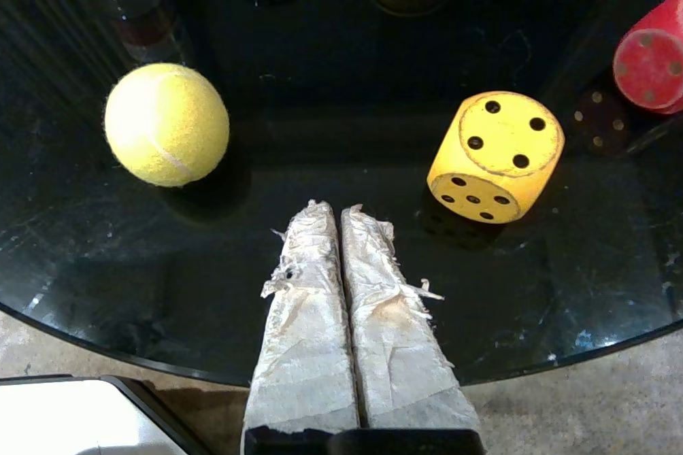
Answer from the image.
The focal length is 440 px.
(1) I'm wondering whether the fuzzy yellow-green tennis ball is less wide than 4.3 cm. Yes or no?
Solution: no
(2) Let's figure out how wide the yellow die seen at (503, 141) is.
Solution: 4.9 cm
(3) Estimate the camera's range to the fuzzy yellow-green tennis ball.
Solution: 21.2 cm
